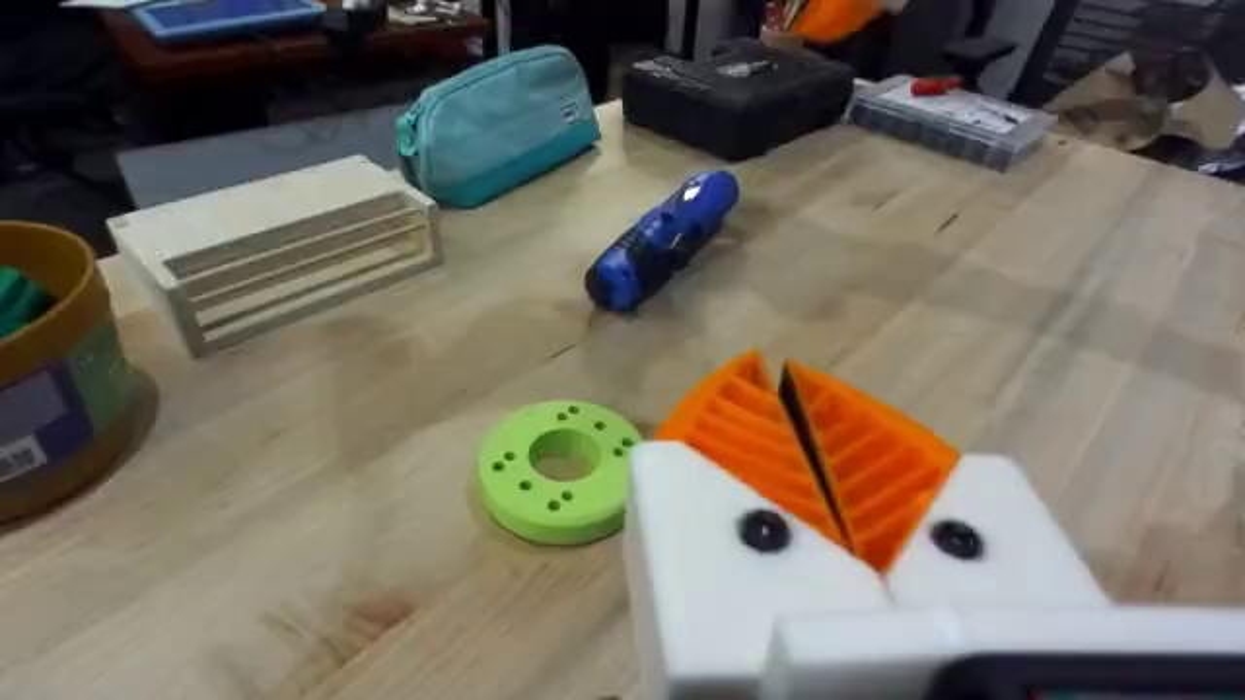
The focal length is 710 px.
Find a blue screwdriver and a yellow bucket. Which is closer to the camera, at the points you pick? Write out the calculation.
Blue screwdriver: at (662, 242), depth ≈ 51.7 cm
Yellow bucket: at (49, 391), depth ≈ 31.6 cm
Compare the depths: 31.6 < 51.7
Closer: yellow bucket
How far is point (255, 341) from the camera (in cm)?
46.0
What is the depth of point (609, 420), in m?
0.389
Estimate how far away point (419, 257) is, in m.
0.531
